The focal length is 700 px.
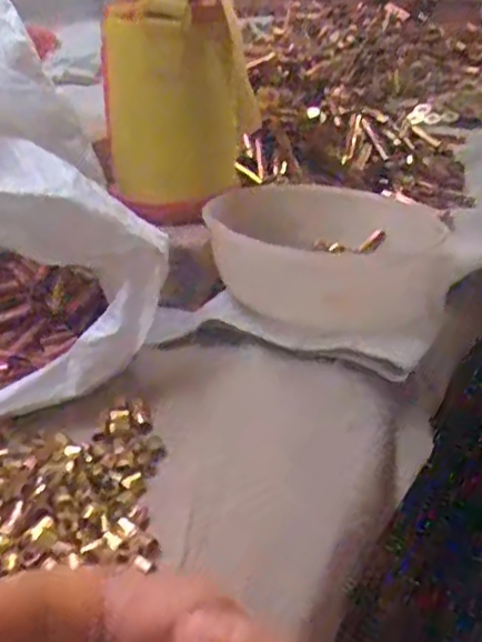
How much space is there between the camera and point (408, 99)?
80.7 cm

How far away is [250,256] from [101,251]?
0.327 feet

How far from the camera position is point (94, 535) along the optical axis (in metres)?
0.33

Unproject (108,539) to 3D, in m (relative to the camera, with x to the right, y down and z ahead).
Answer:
(-0.062, 0.102, 0.327)

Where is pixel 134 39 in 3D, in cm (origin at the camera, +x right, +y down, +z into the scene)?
(-6.5, -17.3, 43.8)

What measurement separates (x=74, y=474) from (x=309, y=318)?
167mm

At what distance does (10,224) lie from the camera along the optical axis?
365 millimetres

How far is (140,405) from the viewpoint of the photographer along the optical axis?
0.41 metres

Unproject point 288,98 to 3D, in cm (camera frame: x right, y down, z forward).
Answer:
(3.9, -18.6, 59.0)

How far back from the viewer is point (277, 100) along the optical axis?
1.924 ft

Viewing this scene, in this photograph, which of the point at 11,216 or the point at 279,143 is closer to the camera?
the point at 11,216

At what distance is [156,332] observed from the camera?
49.7 centimetres

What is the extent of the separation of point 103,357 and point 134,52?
7.62 inches

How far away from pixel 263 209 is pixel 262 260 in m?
0.13

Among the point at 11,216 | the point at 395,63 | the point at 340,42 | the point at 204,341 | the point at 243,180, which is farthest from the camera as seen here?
the point at 340,42

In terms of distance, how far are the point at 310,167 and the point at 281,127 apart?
0.06 metres

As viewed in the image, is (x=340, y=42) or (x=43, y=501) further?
(x=340, y=42)

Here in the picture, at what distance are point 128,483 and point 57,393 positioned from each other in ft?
0.23

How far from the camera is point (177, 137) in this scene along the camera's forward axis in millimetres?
464

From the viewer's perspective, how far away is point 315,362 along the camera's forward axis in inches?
16.18

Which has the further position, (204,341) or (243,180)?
(243,180)

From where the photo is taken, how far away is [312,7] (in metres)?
0.98

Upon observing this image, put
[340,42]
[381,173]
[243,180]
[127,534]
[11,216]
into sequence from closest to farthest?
[127,534]
[11,216]
[243,180]
[381,173]
[340,42]
